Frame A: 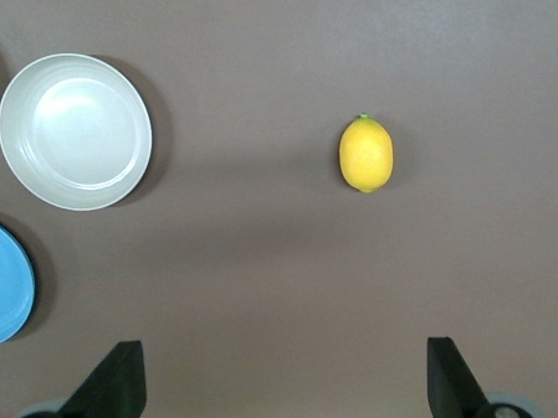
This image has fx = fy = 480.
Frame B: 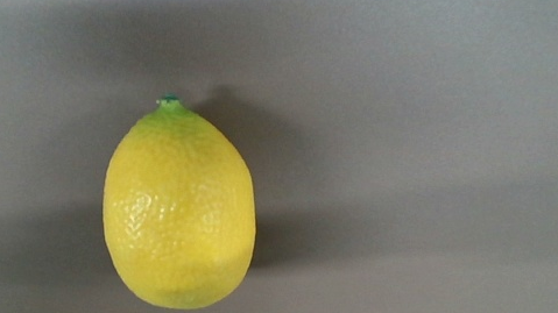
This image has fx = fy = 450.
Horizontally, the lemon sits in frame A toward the right.
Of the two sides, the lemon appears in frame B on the left.
